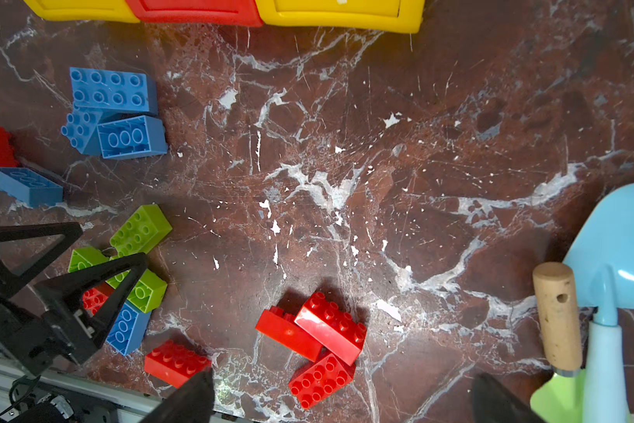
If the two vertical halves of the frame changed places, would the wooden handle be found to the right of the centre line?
no
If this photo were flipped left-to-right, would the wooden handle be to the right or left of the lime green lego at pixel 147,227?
left
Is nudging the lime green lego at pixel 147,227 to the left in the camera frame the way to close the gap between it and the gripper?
no
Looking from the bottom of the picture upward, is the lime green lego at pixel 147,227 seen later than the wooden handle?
yes
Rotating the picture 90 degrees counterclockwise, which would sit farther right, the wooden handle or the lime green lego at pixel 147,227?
the wooden handle
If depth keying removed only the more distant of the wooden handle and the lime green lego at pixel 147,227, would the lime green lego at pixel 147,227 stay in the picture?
no
